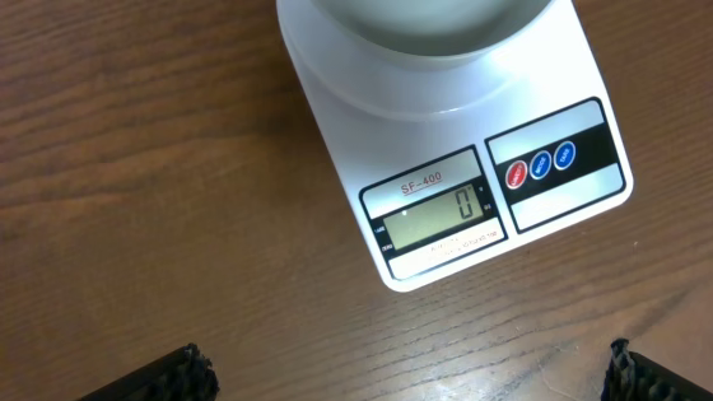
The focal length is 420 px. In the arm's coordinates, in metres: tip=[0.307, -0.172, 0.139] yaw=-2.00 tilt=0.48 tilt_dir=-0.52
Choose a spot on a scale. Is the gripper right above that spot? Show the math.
Scale: at (476, 148)
Spot straight below the gripper: (397, 293)
Offset right in the image ~ 0.042 m
Offset up in the image ~ 0.081 m
Image right, in the arm's axes = (cos(yaw), sin(yaw)) = (cos(-2.00), sin(-2.00)) = (-0.416, -0.909)
Image up, in the arm's axes = (-sin(yaw), cos(yaw)) = (0.909, -0.416)
Move = offset right * image right + offset up * image up = 0.042 * (-0.416, -0.909) + 0.081 * (0.909, -0.416) = (0.056, -0.072) m
Goal = tip + move = (0.307, -0.172) + (0.056, -0.072) = (0.363, -0.244) m
Distance to move = sqrt(0.056**2 + (-0.072)**2) = 0.091 m
Lined up (within 0.02 m)? 0.091 >= 0.02, so no
